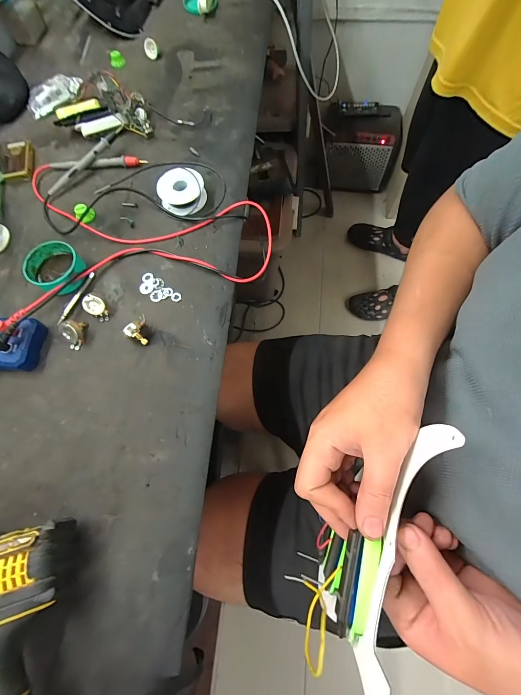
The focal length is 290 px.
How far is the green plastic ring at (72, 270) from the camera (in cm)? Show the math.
Edge pixels: (22, 267), (86, 267)
True size ≈ 7.9 cm
Size in pixels = 86 - 22 = 64 px
Depth = focal length × true size / size in pixels = 290 × 7.9 / 64 = 35.8 cm
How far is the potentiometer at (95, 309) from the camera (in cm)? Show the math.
Edge pixels: (82, 299), (109, 317)
True size ≈ 3.8 cm
Size in pixels = √((109 - 82)² + (317 - 299)²) = 32 px
Depth = focal length × true size / size in pixels = 290 × 3.8 / 32 = 34.4 cm
